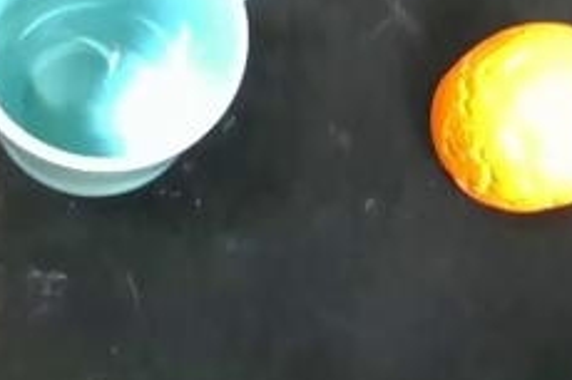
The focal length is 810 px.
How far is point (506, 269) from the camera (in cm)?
33.6
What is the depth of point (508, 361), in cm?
32.8
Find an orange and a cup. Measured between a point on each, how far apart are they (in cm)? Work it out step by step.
Orange: at (523, 117), depth ≈ 28.2 cm
Cup: at (103, 43), depth ≈ 30.9 cm
Difference in the image plane ≈ 15.5 cm
Depth difference = 30.9 − 28.2 = 2.7 cm
Distance = √(difference in the image plane² + depth difference²) = √(15.5² + 2.7²) = 15.7 cm
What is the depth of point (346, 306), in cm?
31.7
